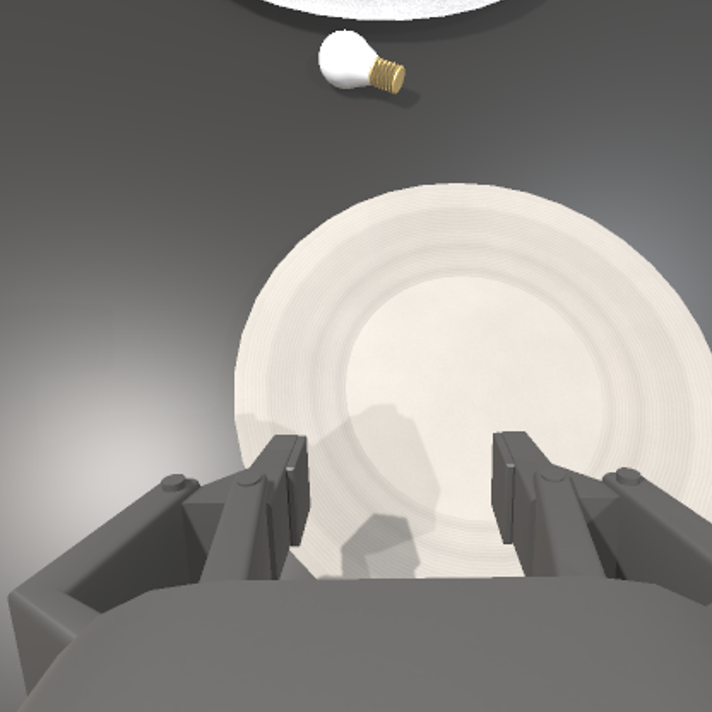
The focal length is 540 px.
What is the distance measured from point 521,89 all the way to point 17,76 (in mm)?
261

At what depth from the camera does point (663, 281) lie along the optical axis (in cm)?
20.2

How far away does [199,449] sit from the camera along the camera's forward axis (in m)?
0.197

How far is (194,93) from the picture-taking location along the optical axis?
273mm

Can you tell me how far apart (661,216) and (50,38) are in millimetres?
329

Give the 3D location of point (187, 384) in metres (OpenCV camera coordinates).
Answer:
(-0.062, 0.010, 0.207)

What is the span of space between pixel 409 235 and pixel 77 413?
141mm

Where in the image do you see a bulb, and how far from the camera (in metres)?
(356, 64), 0.254 metres

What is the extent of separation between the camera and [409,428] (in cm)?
19.5

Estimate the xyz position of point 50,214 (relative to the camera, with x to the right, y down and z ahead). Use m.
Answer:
(-0.132, -0.062, 0.240)

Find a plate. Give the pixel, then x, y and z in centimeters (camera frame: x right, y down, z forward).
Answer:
(461, 361), at (4.1, 0.2, 20.5)

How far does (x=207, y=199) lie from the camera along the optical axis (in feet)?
0.800

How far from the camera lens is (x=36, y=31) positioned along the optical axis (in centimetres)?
29.2

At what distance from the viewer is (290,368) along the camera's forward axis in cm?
19.5

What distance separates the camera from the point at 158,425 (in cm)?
20.0
